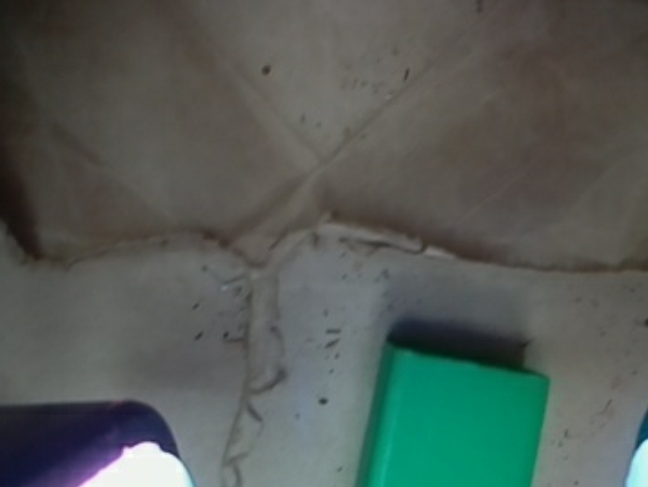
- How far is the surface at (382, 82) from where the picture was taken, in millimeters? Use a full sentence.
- The surface at (382, 82) sits 112 millimeters from the camera.
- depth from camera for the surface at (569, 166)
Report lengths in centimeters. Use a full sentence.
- From the viewpoint of this photo, the surface at (569, 166) is 10.6 centimeters away.
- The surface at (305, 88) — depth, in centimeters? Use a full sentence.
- The surface at (305, 88) lies at roughly 11.2 centimeters from the camera.
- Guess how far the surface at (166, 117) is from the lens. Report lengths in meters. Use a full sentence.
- The surface at (166, 117) lies at roughly 0.106 meters from the camera.
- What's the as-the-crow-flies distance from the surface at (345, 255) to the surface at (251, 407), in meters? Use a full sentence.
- The surface at (345, 255) and the surface at (251, 407) sit about 0.033 meters from each other.
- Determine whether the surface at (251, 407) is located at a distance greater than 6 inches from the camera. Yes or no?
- no
